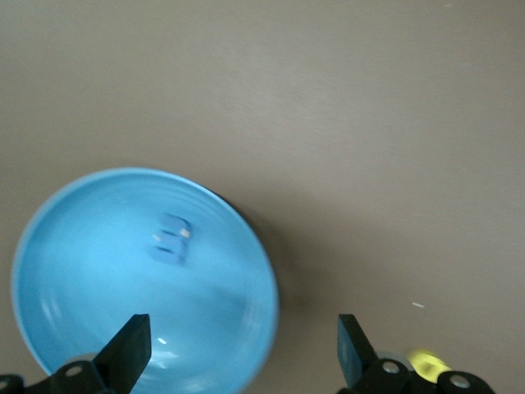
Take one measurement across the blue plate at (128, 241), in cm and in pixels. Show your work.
Physical size ~ 19.4 cm
Edges: (12, 279), (275, 282)
Apparent size = sqrt((275 - 12)**2 + (282 - 279)**2) = 263 px
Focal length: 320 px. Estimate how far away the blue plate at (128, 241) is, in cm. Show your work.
Distance from the camera = focal length * physical size / apparent size = 320 * 19.4 / 263 = 23.6 cm
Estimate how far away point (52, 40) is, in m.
0.236
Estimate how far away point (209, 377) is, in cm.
25.3
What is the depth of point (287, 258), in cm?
25.0
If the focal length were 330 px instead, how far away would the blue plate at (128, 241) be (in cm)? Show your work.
Distance from the camera = focal length * physical size / apparent size = 330 * 19.4 / 263 = 24.3 cm
